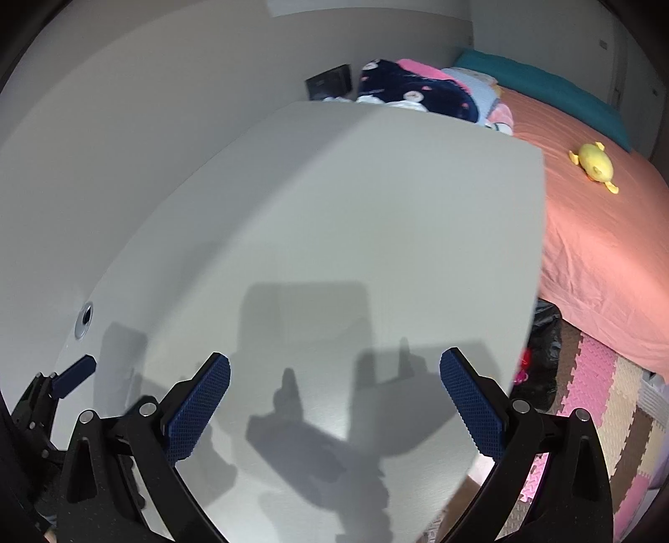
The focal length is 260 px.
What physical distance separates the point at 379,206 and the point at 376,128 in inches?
6.80

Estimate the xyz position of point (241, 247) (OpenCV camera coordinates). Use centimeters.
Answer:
(-9.2, -3.3, 23.8)

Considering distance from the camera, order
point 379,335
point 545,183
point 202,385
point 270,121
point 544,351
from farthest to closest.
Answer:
1. point 544,351
2. point 270,121
3. point 545,183
4. point 379,335
5. point 202,385

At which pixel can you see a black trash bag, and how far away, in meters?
(544, 359), 0.557 meters

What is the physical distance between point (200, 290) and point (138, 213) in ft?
0.755

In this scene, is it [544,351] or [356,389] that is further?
[544,351]

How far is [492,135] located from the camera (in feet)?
0.906

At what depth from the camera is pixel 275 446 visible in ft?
0.465

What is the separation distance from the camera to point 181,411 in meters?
0.064

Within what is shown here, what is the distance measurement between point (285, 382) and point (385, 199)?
0.186 m

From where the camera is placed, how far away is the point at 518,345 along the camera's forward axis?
0.144 m

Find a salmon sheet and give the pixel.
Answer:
[598, 234]

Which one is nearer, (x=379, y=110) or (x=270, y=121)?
(x=379, y=110)

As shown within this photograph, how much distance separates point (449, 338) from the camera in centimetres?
16.0

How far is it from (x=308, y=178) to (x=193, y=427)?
0.269 meters

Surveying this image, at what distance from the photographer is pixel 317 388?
16.0cm

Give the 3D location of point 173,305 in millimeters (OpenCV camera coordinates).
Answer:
(-160, 24, 219)

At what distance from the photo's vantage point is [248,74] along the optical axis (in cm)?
33.3

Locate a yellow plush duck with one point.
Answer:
(594,165)

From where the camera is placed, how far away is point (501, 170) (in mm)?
235
